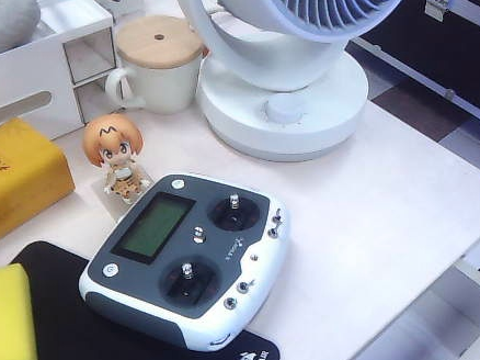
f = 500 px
Toward the white remote controller, the small figurine must move in the image in this vertical direction: down.
The white remote controller is the target; the vertical direction the lidded mug needs to travel in the image is down.
the way the lidded mug has to move sideways to be horizontally centred in the shot: right.
